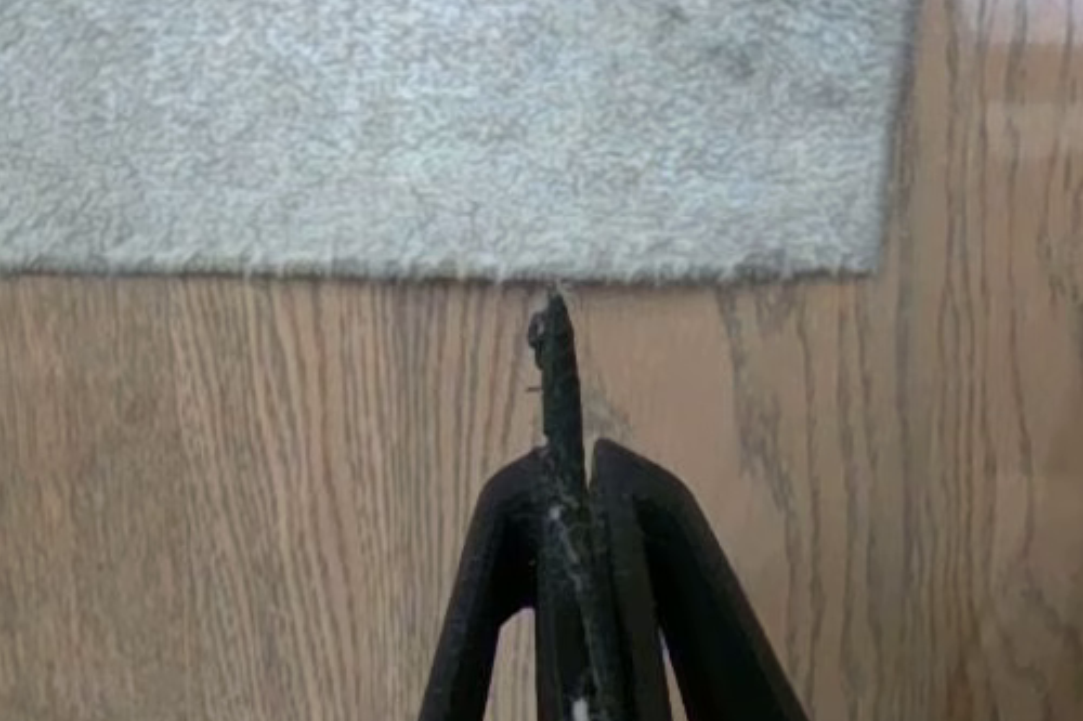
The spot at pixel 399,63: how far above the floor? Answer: about 0.7 inches
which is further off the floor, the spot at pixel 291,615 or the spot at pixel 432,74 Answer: the spot at pixel 432,74
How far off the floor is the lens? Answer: about 18.0 inches
